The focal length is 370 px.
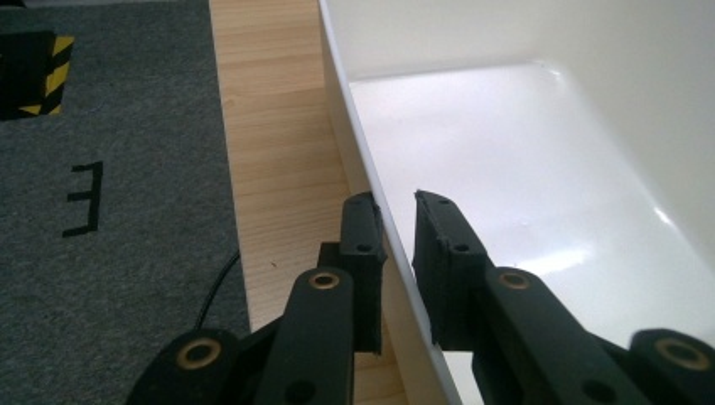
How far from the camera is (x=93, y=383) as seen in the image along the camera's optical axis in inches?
26.50

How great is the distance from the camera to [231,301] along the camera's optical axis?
768 mm

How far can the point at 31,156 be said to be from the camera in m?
0.894

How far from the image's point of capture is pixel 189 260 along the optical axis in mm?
803

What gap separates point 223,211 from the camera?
2.850ft

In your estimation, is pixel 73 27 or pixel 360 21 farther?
pixel 73 27

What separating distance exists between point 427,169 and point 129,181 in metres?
0.895

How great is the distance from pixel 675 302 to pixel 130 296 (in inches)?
34.03

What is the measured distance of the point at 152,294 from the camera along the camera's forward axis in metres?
0.759

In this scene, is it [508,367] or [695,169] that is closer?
[508,367]

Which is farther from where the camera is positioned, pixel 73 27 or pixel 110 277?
pixel 73 27

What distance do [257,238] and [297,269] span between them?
0.090ft

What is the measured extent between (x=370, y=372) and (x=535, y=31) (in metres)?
0.242

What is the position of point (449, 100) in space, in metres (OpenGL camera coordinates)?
(0.061, 0.068, -0.245)

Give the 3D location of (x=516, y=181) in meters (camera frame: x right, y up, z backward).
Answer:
(0.094, 0.012, -0.217)

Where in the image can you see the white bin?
[354, 161]

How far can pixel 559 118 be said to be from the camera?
243 mm

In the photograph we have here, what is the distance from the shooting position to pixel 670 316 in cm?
18.4
